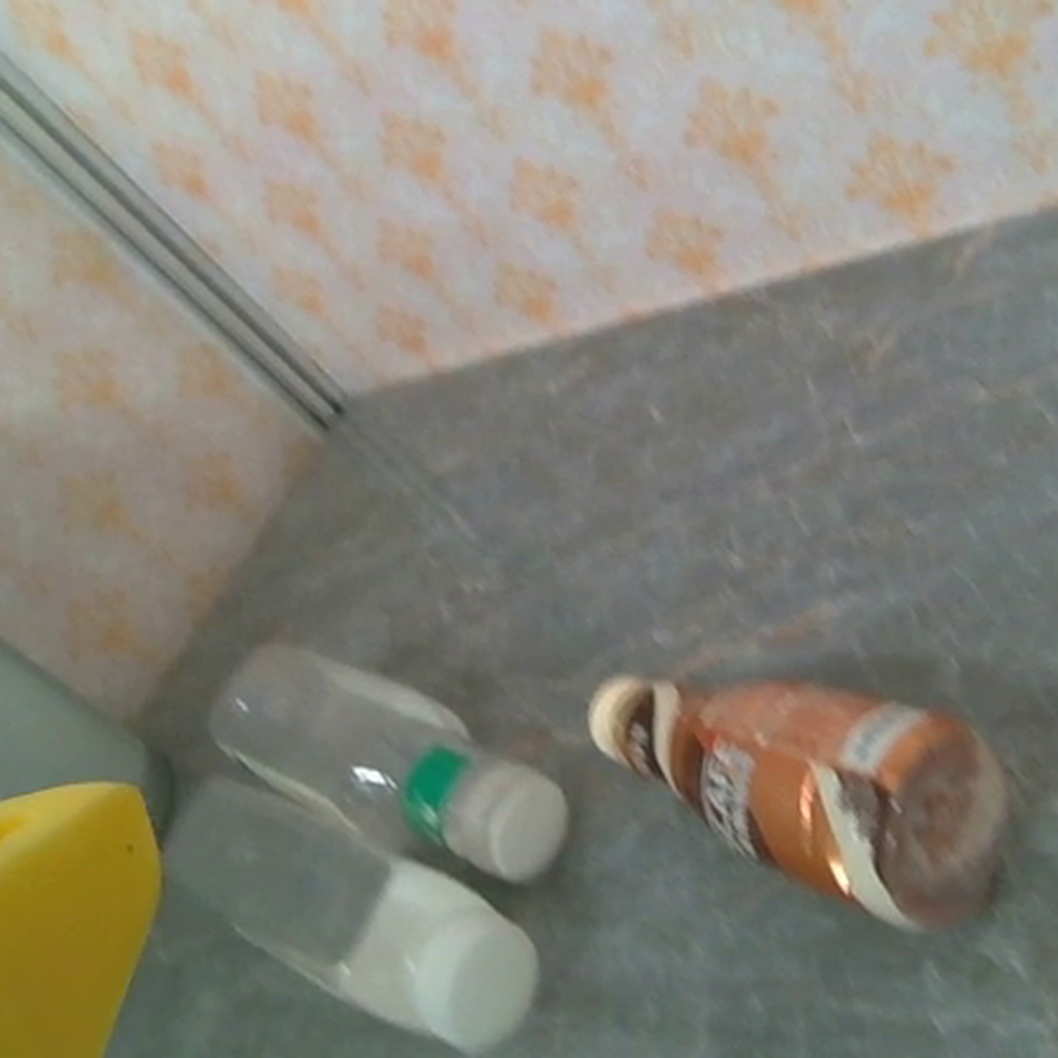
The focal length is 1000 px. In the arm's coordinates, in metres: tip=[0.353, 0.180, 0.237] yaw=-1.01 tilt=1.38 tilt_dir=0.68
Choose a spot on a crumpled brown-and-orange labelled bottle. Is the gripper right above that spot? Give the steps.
Crumpled brown-and-orange labelled bottle: at (803, 796)
Going straight down, the gripper lands: below the picture
Offset right in the picture: about -0.052 m
Offset up in the picture: about 0.111 m
Picture right, in the arm's axes = (cos(yaw), sin(yaw)) = (cos(-1.01), sin(-1.01)) = (0.532, -0.847)
Picture up, in the arm's axes = (-sin(yaw), cos(yaw)) = (0.847, 0.532)
Move = offset right * picture right + offset up * picture up = -0.052 * (0.532, -0.847) + 0.111 * (0.847, 0.532) = (0.066, 0.103) m
Target = tip + move = (0.353, 0.180) + (0.066, 0.103) = (0.419, 0.283) m
Distance to move = sqrt(0.066^2 + 0.103^2) = 0.122 m
Lined up (within 0.02 m)? 0.122 >= 0.02, so no
